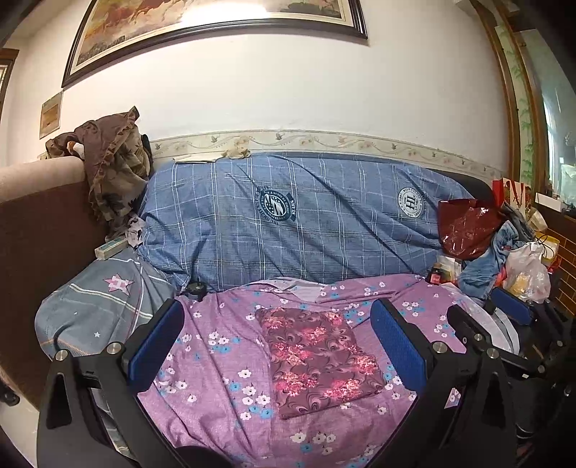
Is the blue checked cover @ (306, 216) farther from the camera than the grey pillow @ (97, 306), or is it the other way around?
the blue checked cover

Along the viewing direction, how far away is the brown cloth @ (115, 169) (centimetres)?
60.4cm

Where along the depth axis is the purple flowered sheet @ (216, 378), counting from the camera (centimetres)?
37.0cm

Which of these is closer to the viewer: the surface at (360, 123) or the surface at (294, 405)?
the surface at (294, 405)

Along the viewing direction, how far away is the surface at (246, 419) (centimetres)?
30.3cm

How much is the distance from the purple flowered sheet @ (216, 378) to the brown cloth @ (115, 169) (centimetres)?
72.3cm

For the surface at (227, 54) and the surface at (333, 285), which is farther from the camera?
the surface at (227, 54)

